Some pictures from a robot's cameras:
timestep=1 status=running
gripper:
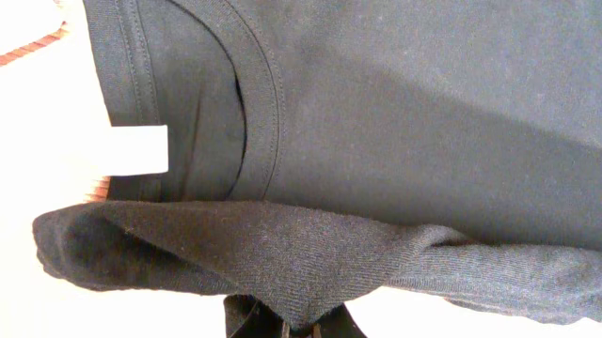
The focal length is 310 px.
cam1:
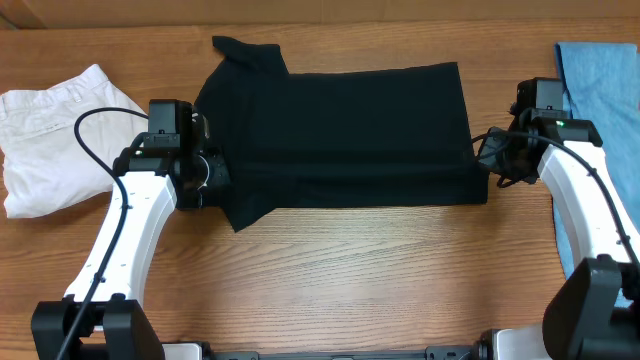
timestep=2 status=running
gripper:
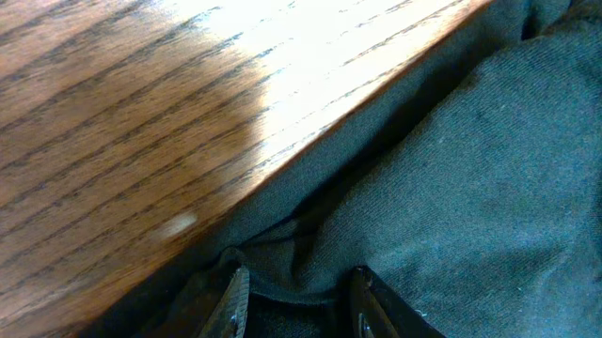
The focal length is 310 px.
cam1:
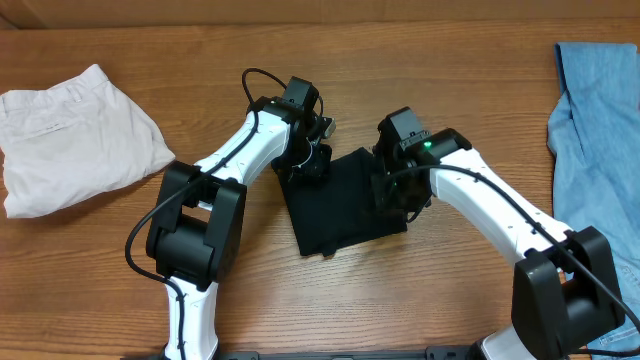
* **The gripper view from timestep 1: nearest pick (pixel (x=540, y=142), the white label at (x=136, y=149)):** The white label at (x=136, y=149).
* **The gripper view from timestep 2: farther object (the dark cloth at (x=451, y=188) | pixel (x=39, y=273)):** The dark cloth at (x=451, y=188).
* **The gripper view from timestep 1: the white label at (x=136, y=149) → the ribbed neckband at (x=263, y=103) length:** 7.8 cm.
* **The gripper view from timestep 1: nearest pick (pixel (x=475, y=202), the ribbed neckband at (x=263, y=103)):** The ribbed neckband at (x=263, y=103).
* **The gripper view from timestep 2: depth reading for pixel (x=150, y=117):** 8.2 cm.
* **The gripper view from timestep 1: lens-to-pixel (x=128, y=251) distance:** 14.2 cm.
